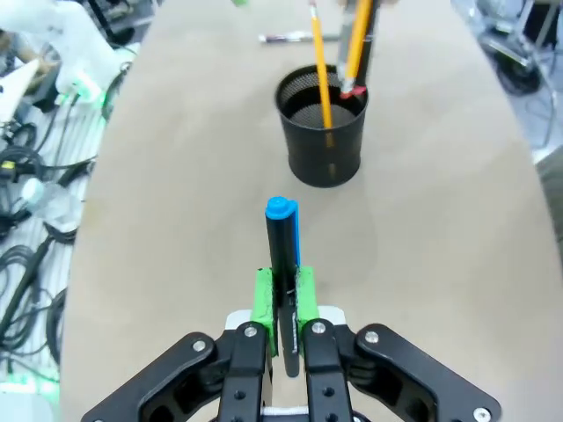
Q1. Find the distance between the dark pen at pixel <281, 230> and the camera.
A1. 11.7 cm.

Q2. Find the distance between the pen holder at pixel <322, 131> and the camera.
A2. 25.2 cm.

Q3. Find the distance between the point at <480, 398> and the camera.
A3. 6.2 cm.

